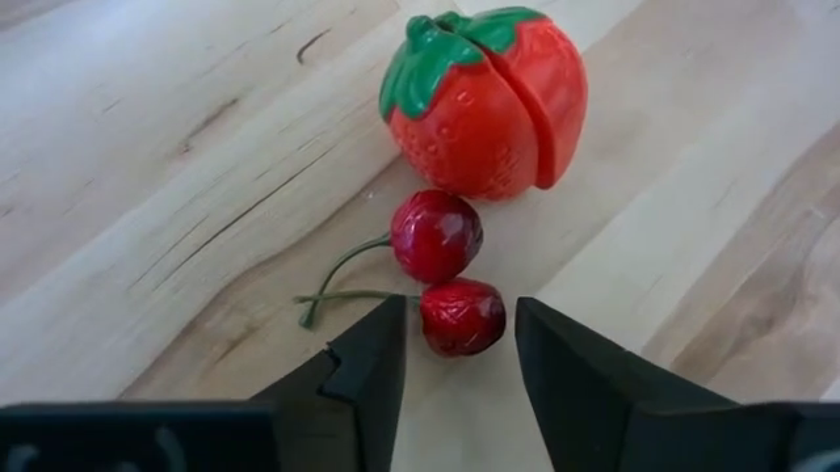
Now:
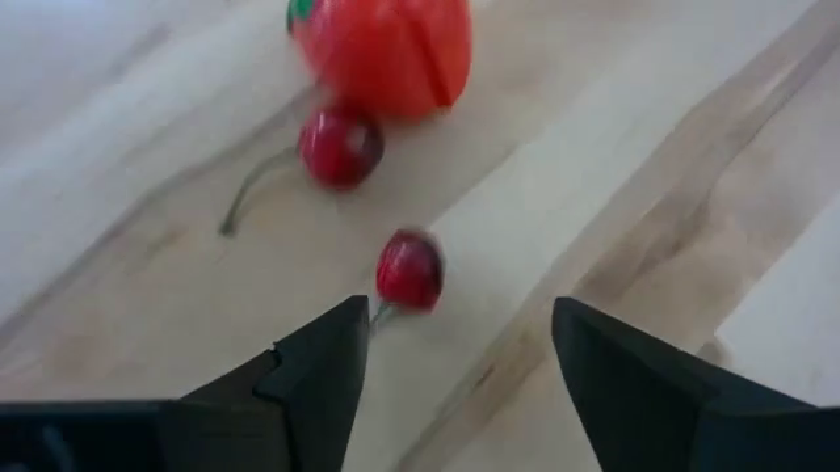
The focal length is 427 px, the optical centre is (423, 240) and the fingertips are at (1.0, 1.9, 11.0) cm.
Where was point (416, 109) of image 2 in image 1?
[517, 190]
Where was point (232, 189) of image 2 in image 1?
[315, 280]
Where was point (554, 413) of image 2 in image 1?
out of view
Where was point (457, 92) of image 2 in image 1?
[562, 171]
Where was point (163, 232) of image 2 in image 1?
[241, 326]
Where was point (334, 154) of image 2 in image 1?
[430, 250]
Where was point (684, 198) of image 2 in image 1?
[777, 269]
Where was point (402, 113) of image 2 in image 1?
[501, 196]
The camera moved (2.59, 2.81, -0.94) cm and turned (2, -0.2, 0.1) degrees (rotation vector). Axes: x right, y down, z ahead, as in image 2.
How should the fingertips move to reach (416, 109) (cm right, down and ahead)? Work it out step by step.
Match in image 1: (517, 190)
Lens distortion: small
Corrected for the turn = (517, 190) rotated by (-2, 0.2, -0.1) degrees = (518, 205)
Parallax in x = 518 - 416 = 102 px
Pixels from centre = 518 - 423 = 95 px
Depth = (focal length * move right - pixels from centre * move ahead) / parallax = (427 * 2.59 - 95 * (-0.94)) / 102 = (1105.93 - (-89.3)) / 102 = 1195.23 / 102 = 11.7 cm
Right of the camera = (x - centre x) * depth / focal length = (416 - 423) * 11.7 / 427 = -0.2 cm
Down from the camera = (y - centre y) * depth / focal length = (109 - 240) * 11.7 / 427 = -3.6 cm
Offset = (right, down, depth) - fingertips = (-0.2, -3.6, 11.7) - (1.0, 1.9, 11.0) = (-1.2, -5.5, 0.7) cm
Is that point where the fingertips would close? no
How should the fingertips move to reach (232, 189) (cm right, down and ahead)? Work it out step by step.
Match in image 1: (315, 280)
Lens distortion: small
Corrected for the turn = (315, 280) rotated by (-2, 0.2, -0.1) degrees = (316, 295)
Parallax in y = 295 - 189 = 106 px
Pixels from centre = 295 - 240 = 55 px
Depth = (focal length * move down - pixels from centre * move ahead) / parallax = (427 * 2.81 - 55 * (-0.94)) / 106 = (1199.87 - (-51.7)) / 106 = 1251.57 / 106 = 11.8 cm
Right of the camera = (x - centre x) * depth / focal length = (232 - 423) * 11.8 / 427 = -5.3 cm
Down from the camera = (y - centre y) * depth / focal length = (189 - 240) * 11.8 / 427 = -1.4 cm
Offset = (right, down, depth) - fingertips = (-5.3, -1.4, 11.8) - (1.0, 1.9, 11.0) = (-6.3, -3.3, 0.8) cm
Is that point where the fingertips would close? no
